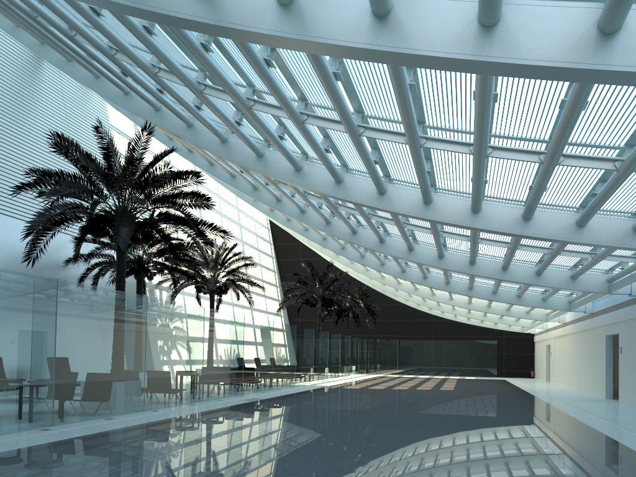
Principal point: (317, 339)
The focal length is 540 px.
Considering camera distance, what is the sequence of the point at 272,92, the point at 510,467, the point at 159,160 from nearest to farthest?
the point at 510,467 < the point at 272,92 < the point at 159,160

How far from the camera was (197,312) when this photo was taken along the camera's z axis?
48.6 feet

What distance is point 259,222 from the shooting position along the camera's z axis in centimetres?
4238

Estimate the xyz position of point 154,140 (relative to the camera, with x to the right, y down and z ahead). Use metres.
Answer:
(-8.55, -10.45, 28.39)

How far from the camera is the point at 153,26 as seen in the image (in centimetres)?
758

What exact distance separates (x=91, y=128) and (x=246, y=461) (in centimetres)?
2107

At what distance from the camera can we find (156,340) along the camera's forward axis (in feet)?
42.3

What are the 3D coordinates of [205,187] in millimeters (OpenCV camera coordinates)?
(-6966, -9356, 33463)

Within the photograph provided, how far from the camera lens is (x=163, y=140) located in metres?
19.4

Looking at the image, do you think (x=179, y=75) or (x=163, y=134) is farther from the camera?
(x=163, y=134)

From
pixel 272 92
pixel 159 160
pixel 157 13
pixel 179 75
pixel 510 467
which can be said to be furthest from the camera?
pixel 159 160

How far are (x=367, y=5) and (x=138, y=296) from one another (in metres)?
8.72

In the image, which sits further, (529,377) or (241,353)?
(529,377)

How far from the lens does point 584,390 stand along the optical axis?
22746 mm

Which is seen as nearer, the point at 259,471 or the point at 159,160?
the point at 259,471

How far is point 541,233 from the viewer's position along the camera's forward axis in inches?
404

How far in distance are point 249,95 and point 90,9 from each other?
8.13 feet

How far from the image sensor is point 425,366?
39825 millimetres

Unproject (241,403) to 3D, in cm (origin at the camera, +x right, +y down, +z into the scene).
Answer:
(-218, 182, 1536)

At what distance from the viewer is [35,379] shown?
9.25 metres

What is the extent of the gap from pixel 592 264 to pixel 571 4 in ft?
32.8

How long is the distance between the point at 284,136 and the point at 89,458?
661 centimetres

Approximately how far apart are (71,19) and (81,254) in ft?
37.8
